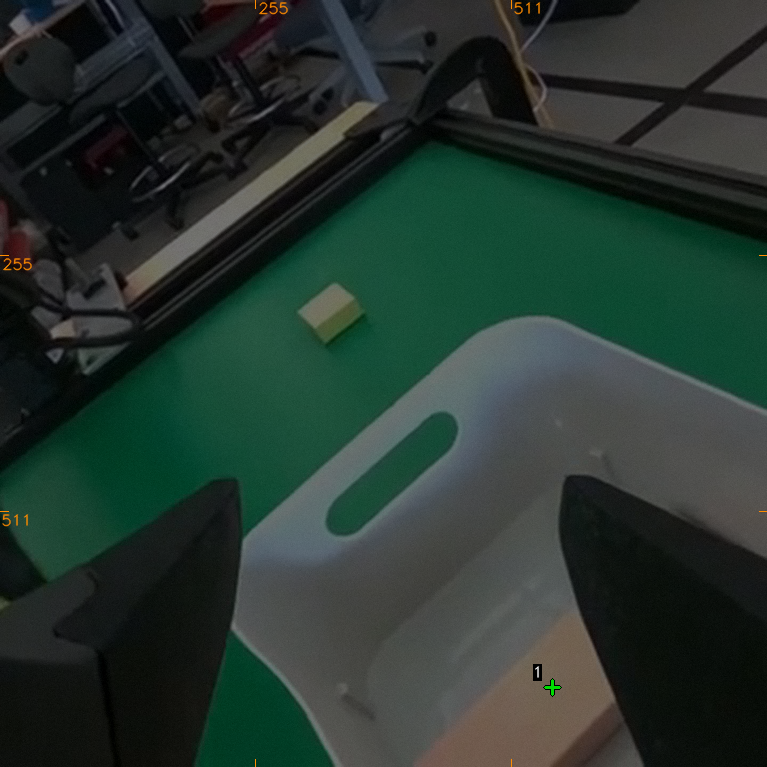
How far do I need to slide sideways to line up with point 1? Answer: For point 1: 5.5 cm to the right.
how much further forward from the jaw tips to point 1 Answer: 6.4 cm forward.
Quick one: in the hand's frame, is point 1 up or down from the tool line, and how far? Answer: Shift 9.7 cm down to line up.
